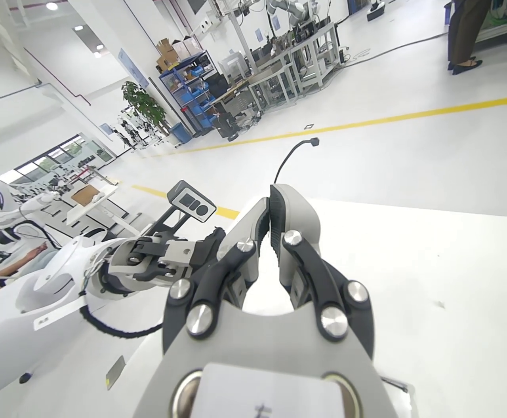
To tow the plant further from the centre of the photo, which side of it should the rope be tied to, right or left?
Left
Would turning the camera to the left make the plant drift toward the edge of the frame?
No
